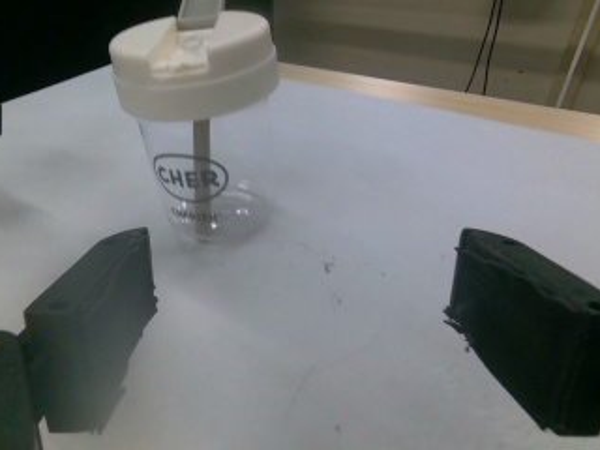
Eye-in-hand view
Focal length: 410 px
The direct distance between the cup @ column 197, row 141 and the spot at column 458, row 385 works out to 0.156 meters.
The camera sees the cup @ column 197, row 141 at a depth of 0.191 meters.
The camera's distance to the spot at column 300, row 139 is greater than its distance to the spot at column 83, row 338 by 0.283 meters.
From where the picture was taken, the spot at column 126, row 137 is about 0.364 meters away.
